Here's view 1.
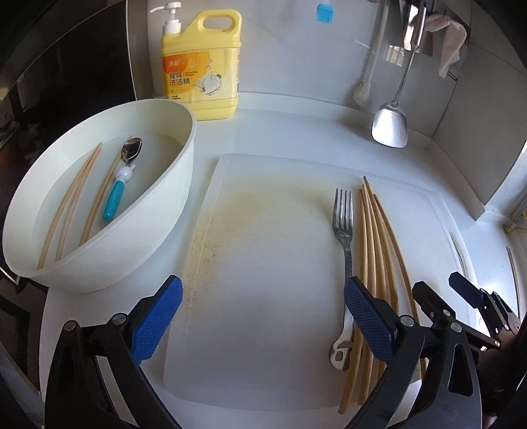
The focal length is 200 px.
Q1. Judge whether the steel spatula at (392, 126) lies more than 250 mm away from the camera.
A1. yes

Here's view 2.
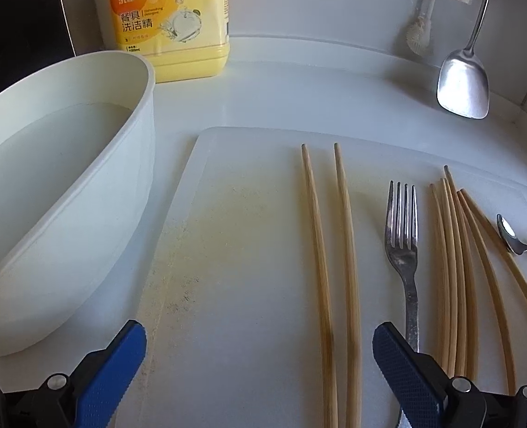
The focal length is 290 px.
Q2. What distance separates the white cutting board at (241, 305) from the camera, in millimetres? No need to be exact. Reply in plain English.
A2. The depth is 135 mm.

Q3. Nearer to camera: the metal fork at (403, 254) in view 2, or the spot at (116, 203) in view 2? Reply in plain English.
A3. That's the spot at (116, 203) in view 2.

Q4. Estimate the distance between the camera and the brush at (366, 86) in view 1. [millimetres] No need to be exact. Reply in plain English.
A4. 322 mm from the camera.

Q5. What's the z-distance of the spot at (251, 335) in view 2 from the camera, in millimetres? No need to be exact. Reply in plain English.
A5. The spot at (251, 335) in view 2 sits about 126 mm away.

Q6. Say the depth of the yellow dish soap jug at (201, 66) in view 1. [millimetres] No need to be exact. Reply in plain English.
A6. Looks like 249 mm.

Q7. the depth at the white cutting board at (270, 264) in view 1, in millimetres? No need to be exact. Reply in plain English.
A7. Roughly 168 mm from the viewpoint.

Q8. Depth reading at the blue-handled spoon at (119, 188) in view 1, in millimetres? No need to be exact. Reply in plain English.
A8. 165 mm, roughly.

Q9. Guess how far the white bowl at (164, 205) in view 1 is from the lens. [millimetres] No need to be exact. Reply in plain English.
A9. Looks like 143 mm.

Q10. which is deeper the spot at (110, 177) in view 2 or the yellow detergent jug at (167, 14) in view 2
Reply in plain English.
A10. The yellow detergent jug at (167, 14) in view 2, by depth.

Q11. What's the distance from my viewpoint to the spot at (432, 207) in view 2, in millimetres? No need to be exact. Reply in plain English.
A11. I'd estimate 181 mm.

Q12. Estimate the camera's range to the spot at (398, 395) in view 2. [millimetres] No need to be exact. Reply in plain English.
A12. It's roughly 76 mm from the lens.

